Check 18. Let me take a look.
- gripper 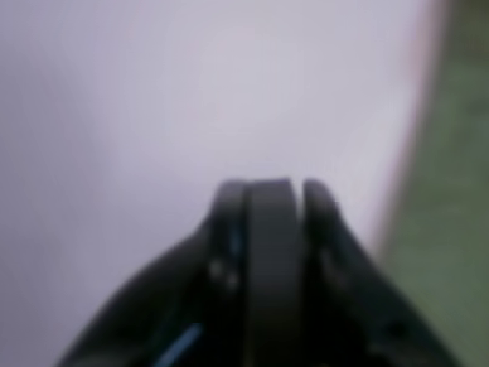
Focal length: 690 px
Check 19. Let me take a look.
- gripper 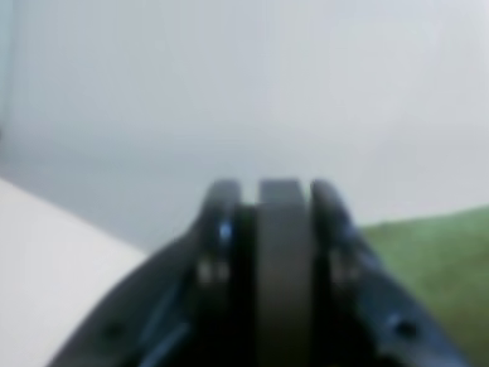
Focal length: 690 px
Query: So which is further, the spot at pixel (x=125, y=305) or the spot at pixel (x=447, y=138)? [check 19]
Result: The spot at pixel (x=447, y=138).
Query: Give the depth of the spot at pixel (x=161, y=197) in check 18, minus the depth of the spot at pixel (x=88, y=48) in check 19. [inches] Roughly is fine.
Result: -3in.
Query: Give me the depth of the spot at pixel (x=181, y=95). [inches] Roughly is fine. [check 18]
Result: Around 7in.
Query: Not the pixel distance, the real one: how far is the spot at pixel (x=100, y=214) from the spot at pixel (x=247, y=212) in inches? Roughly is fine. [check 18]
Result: Around 3in.
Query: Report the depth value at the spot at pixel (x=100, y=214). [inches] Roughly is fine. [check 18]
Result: Around 7in.
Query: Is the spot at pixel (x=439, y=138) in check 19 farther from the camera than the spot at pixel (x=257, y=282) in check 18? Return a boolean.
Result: True
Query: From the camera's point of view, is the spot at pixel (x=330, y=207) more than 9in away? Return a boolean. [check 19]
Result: False
